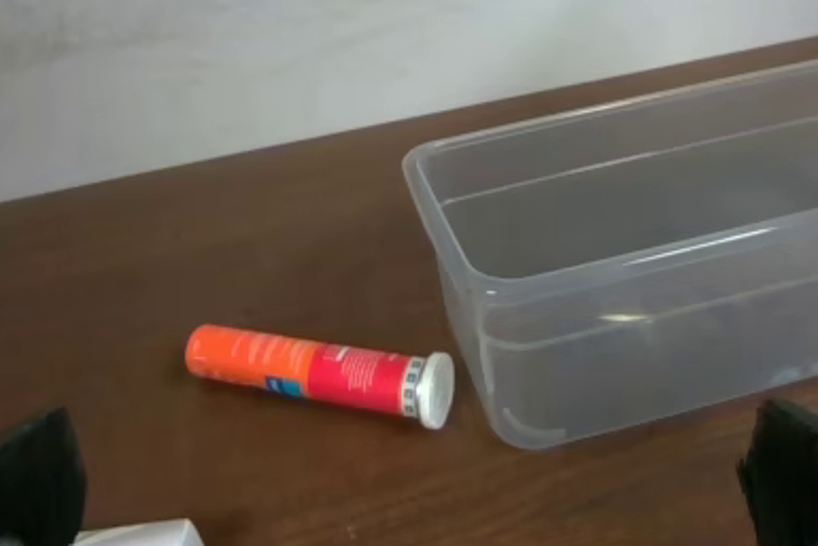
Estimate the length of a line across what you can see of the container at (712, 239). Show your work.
Physical span ≈ 16.2 cm
Edges: (739, 76), (806, 377)
Apparent span = √((806 − 739)² + (377 − 76)²) = 308 px
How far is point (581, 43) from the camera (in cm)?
65.6
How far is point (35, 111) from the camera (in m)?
0.584
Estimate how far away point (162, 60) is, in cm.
58.6
